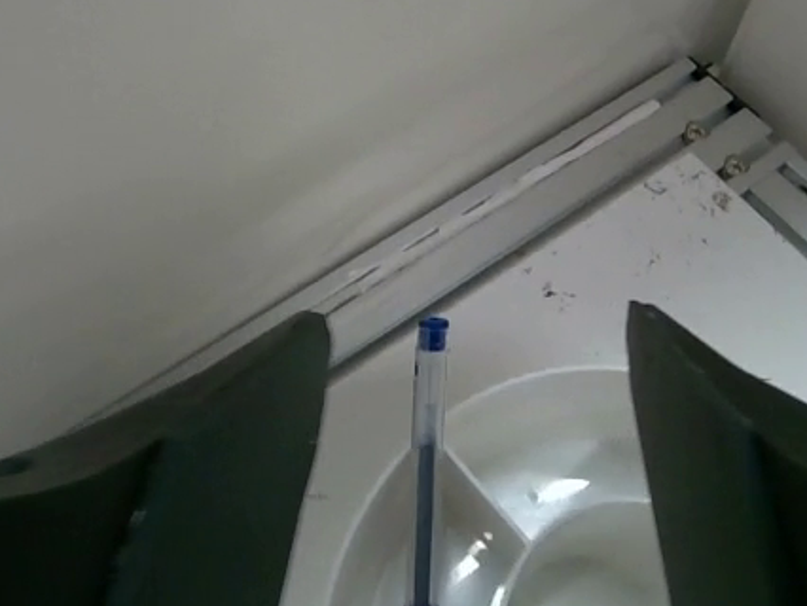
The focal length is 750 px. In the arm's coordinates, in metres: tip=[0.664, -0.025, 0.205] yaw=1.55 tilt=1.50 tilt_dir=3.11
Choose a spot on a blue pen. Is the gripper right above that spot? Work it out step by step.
Blue pen: pixel (427, 508)
Where the gripper would land: (481, 453)
Offset right in the picture ≈ -0.015 m
Offset up in the picture ≈ -0.016 m
Picture right, in the arm's axes = (cos(yaw), sin(yaw)) = (cos(1.55), sin(1.55)) = (0.021, 1.000)
Picture up, in the arm's axes = (-sin(yaw), cos(yaw)) = (-1.000, 0.021)
Move = offset right × picture right + offset up × picture up = -0.015 × (0.021, 1.000) + (-0.016) × (-1.000, 0.021) = (0.016, -0.015) m
Goal = tip + move = (0.664, -0.025) + (0.016, -0.015) = (0.680, -0.040) m
Length of the move = √(0.016² + (-0.015)²) = 0.022 m
Lined up (within 0.02 m)? 0.022 ≥ 0.02, so no
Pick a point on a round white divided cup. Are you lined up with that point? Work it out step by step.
Round white divided cup: pixel (557, 413)
Where the gripper would land: (481, 453)
Offset right in the picture ≈ 0.022 m
Offset up in the picture ≈ 0.011 m
Picture right, in the arm's axes = (cos(yaw), sin(yaw)) = (cos(1.55), sin(1.55)) = (0.021, 1.000)
Picture up, in the arm's axes = (-sin(yaw), cos(yaw)) = (-1.000, 0.021)
Move = offset right × picture right + offset up × picture up = 0.022 × (0.021, 1.000) + 0.011 × (-1.000, 0.021) = (-0.011, 0.022) m
Goal = tip + move = (0.664, -0.025) + (-0.011, 0.022) = (0.653, -0.003) m
Length of the move = √((-0.011)² + 0.022²) = 0.025 m
Lined up (within 0.02 m)? 0.025 ≥ 0.02, so no
